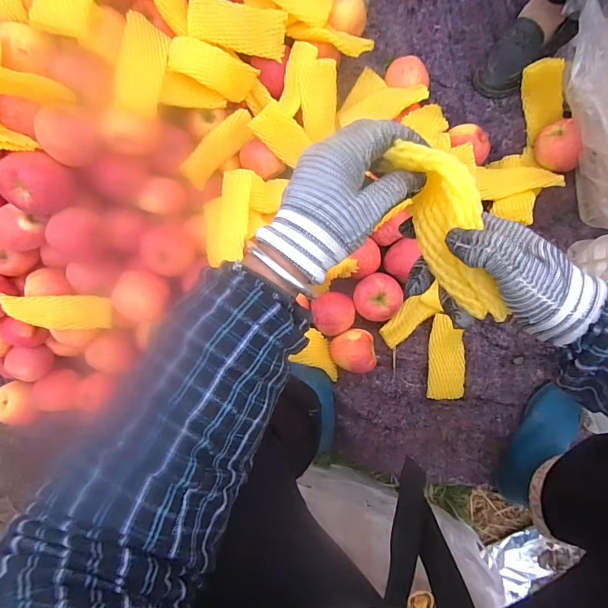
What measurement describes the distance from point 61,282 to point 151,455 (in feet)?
1.804

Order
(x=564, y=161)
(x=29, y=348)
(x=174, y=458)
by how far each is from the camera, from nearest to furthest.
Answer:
(x=174, y=458) → (x=564, y=161) → (x=29, y=348)

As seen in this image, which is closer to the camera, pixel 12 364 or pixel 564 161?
pixel 564 161

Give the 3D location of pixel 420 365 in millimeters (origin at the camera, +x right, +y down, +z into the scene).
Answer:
(216, 113, 678)

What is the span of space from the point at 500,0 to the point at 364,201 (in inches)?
30.88

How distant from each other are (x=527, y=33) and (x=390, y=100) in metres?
0.280

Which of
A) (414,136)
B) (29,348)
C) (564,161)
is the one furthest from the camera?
(29,348)

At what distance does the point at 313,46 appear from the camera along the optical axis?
62.0 cm

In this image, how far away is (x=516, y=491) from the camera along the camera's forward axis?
60.0cm

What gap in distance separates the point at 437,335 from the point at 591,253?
0.284 m

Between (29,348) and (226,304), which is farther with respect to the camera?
(29,348)

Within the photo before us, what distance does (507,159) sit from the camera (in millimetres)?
638

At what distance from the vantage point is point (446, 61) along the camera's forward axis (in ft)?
2.319

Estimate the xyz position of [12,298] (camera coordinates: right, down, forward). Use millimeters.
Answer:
(-452, -8, 620)

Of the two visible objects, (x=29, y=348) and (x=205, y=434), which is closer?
(x=205, y=434)

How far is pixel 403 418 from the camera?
67.6 centimetres

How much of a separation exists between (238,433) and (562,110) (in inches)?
29.32

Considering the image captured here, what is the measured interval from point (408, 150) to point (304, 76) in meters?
0.485

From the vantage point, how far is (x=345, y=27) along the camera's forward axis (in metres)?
0.660

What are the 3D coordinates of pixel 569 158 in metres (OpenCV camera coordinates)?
(0.455, -0.248, 0.614)

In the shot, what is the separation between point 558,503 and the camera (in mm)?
467

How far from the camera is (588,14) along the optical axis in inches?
18.62

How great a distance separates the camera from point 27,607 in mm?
177
